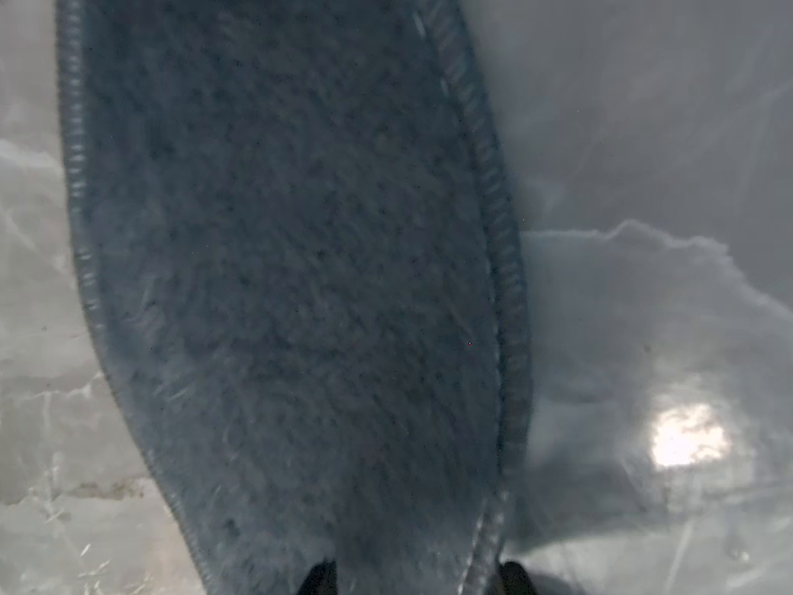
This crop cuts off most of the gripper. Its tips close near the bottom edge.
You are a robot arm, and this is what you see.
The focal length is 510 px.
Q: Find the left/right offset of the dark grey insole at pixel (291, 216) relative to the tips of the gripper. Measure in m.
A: For the dark grey insole at pixel (291, 216): 0.023 m left.
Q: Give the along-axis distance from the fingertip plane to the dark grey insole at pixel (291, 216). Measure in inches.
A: I'd say 0.9 in.
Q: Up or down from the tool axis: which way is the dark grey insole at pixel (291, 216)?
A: In the gripper frame, the vertical direction toward the dark grey insole at pixel (291, 216) is up.
